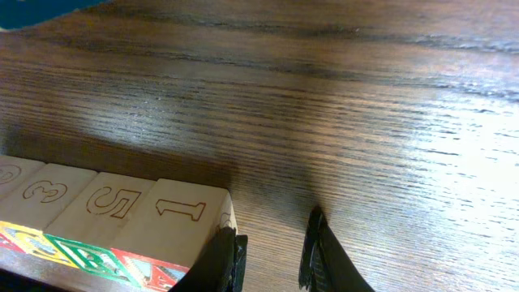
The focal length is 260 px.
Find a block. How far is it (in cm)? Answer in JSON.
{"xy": [33, 205], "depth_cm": 10.0}
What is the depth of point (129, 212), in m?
0.10
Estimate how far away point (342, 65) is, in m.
0.06
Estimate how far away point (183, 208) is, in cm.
9.1
